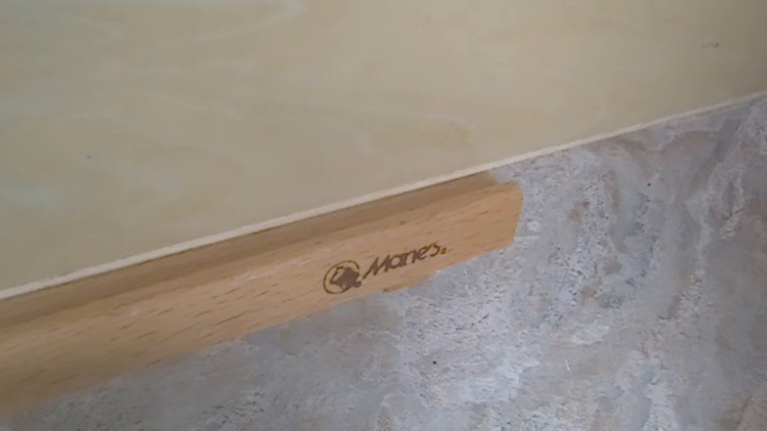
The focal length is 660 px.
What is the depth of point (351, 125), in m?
0.163
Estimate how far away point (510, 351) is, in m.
0.232
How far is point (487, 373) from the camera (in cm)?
22.7
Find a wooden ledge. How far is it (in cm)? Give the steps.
Position in the image: (87, 346)
Opposite edges: (78, 279), (109, 380)
Apparent size = √((109 − 78)² + (380 − 279)²) = 106 px
Physical size ≈ 2.3 cm
Depth = focal length × physical size / apparent size = 660 × 2.3 / 106 = 14.3 cm
